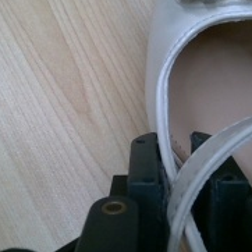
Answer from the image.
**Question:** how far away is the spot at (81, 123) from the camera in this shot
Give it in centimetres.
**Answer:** 13.7 cm

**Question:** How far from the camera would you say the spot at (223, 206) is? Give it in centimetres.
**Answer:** 7.2 cm

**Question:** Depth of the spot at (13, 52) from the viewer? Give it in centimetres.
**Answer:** 14.4 cm

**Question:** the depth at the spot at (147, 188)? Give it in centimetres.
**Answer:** 7.5 cm

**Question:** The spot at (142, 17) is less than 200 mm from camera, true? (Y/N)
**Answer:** Y

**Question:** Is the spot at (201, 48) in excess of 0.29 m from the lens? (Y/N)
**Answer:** N

